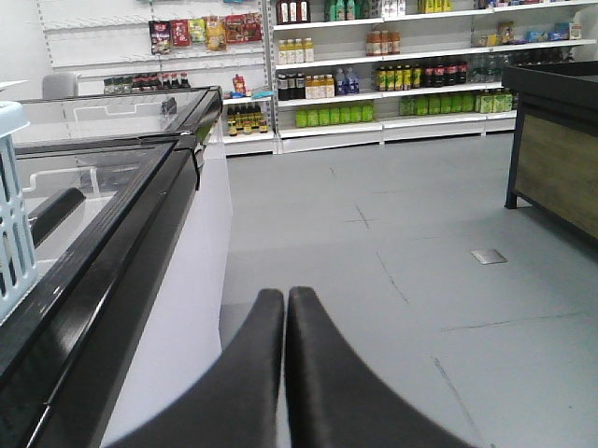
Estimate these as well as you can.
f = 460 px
Now determine: point <291, 201> or point <561, 368>, which is farther from the camera?
Answer: point <291, 201>
Compute the depth of point <403, 309> in camera coordinates. (Unit: centimeters) No need to be exact. Just the number.
Answer: 176
Can you tell how far point <539, 374> is from the camera? (Unit: centimeters) No need to be exact. Just the number.
Answer: 143
Please tell me the depth of point <268, 374> as seen from the camera. (Unit: centimeters) No need to be exact. Just the number.
Answer: 7
How far does point <512, 203> lie from the point of view of this shot? (Unit: centimeters) No need to be exact. Just the number.
Answer: 256
How far apart, point to point, are point <374, 208> and point <561, 368>? (Unit: centimeters) No need to be exact. Just the number.
Answer: 141
Work out how far point <374, 208> is from the camera's viewpoint. (Unit: centimeters) No need to be exact. Just the number.
Answer: 272
